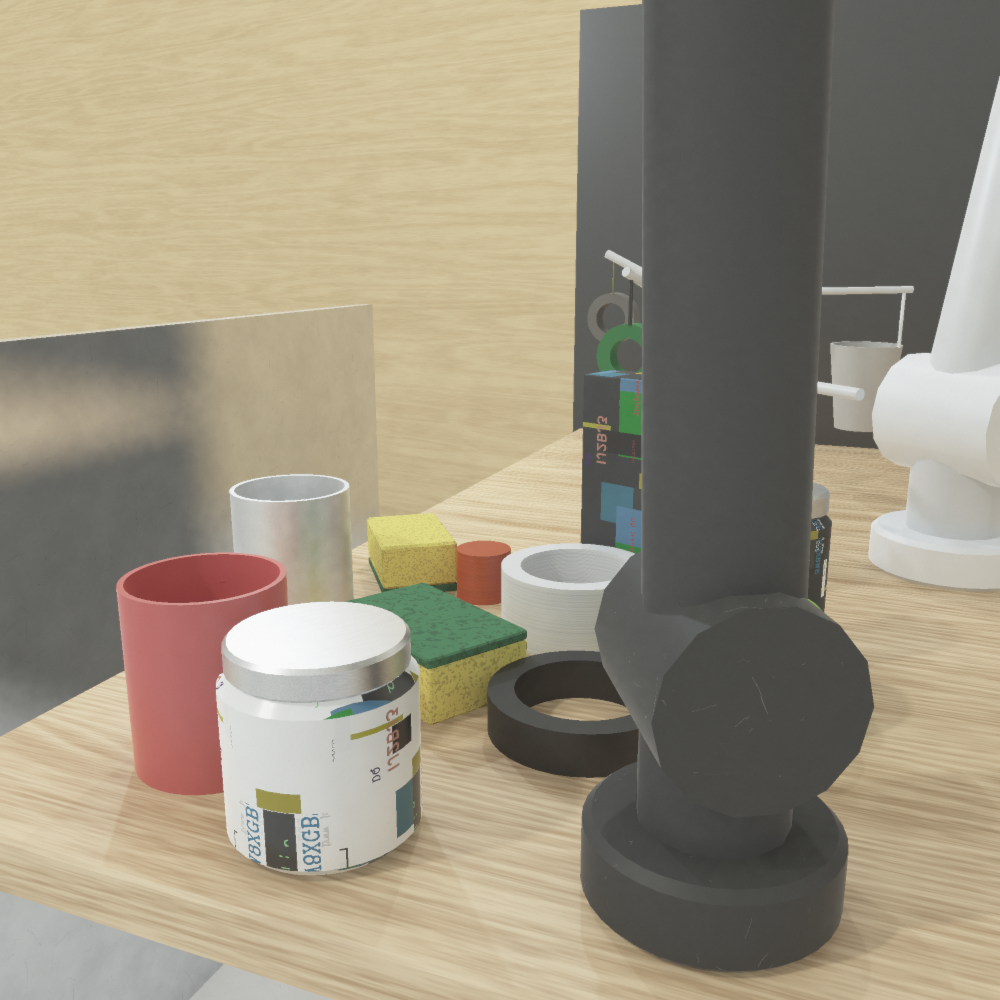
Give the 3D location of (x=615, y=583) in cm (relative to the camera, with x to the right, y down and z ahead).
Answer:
(4.8, 3.5, 41.0)

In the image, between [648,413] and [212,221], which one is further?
[212,221]

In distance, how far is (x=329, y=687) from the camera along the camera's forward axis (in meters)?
0.394

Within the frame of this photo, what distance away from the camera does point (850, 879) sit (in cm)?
41.3

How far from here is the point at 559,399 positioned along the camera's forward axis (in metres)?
3.104

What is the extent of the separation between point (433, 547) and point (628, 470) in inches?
6.37

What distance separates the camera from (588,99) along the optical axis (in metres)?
1.345

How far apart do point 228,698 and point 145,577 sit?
130 mm

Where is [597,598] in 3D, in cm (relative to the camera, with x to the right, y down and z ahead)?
(6.2, 6.3, 62.5)

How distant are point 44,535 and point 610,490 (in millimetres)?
618

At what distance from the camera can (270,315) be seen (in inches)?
51.93

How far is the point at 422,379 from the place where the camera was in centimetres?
338.2

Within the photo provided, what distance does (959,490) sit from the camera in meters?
0.766

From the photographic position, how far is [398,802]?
0.422m

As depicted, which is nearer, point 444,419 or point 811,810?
point 811,810

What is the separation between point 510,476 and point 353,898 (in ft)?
2.542

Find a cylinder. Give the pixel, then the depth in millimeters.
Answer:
(480, 571), 726 millimeters
